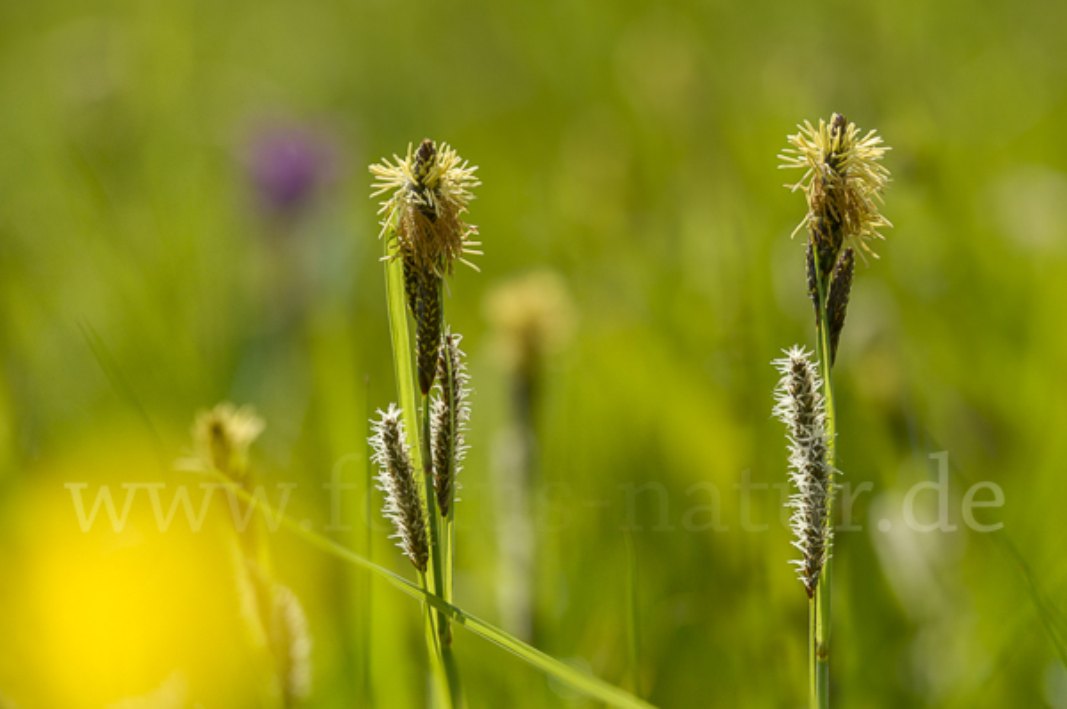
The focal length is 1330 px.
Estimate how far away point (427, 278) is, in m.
0.120
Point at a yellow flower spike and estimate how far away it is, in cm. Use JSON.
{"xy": [840, 183], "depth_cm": 11.6}
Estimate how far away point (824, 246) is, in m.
0.117
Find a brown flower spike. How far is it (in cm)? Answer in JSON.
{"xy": [427, 235], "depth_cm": 12.0}
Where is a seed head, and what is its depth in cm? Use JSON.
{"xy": [806, 462], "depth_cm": 11.6}
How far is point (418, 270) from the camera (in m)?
0.120
